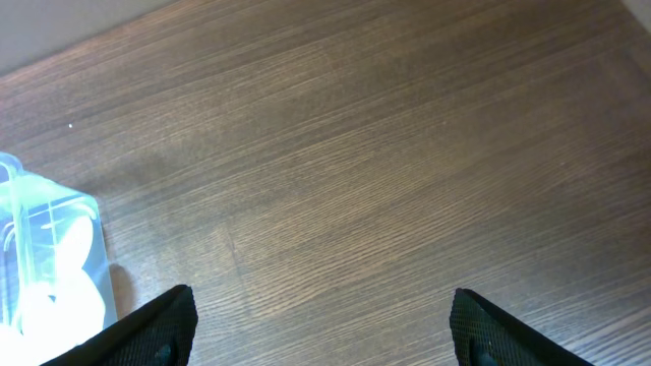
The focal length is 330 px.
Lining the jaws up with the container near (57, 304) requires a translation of 9.8 in to the left and 6.3 in down.
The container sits 12.1 in from the camera.
